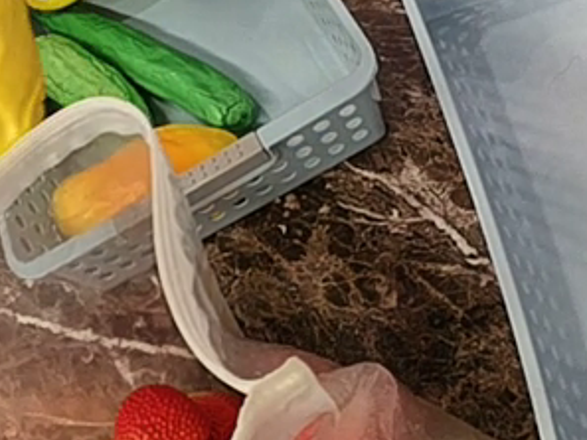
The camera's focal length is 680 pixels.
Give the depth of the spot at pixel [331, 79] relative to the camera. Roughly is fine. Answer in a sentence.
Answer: Along the camera's viewing axis, the spot at pixel [331, 79] is 0.39 m out.
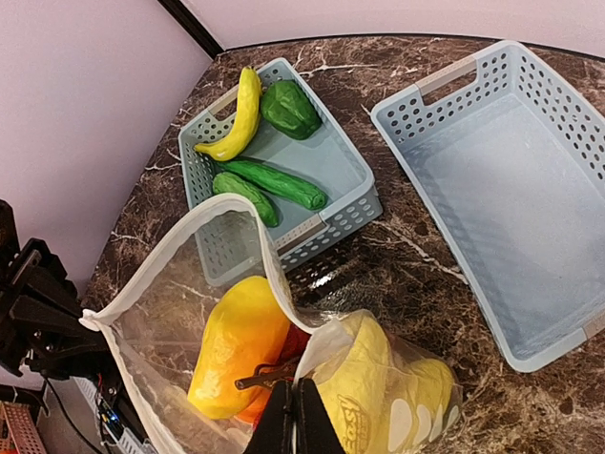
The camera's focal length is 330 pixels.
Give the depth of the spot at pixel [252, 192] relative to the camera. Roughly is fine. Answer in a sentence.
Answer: Along the camera's viewing axis, the spot at pixel [252, 192] is 0.43 m out.
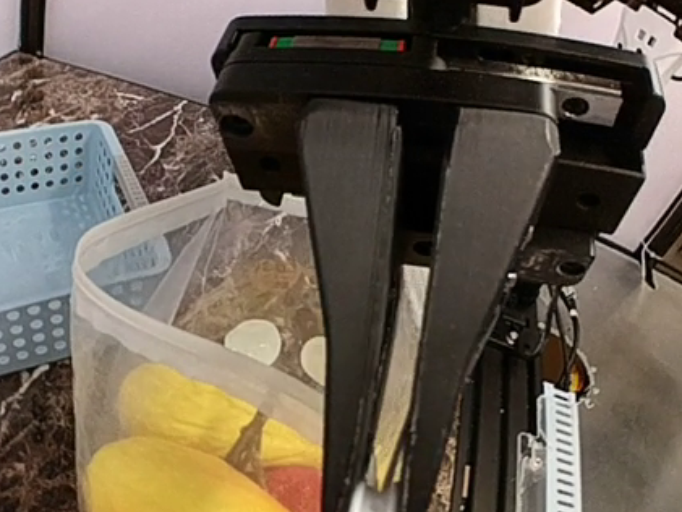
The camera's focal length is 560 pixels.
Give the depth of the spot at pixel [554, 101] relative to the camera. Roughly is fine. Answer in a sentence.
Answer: Along the camera's viewing axis, the spot at pixel [554, 101] is 0.10 m out.
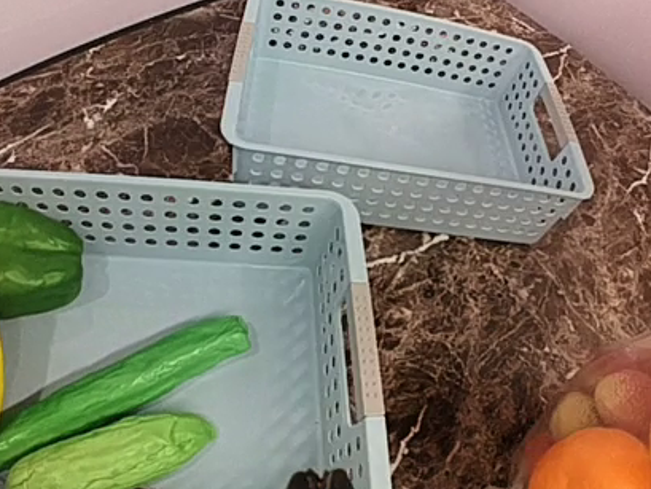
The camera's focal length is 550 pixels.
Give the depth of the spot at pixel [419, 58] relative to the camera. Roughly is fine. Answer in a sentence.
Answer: Along the camera's viewing axis, the spot at pixel [419, 58] is 0.53 m out.
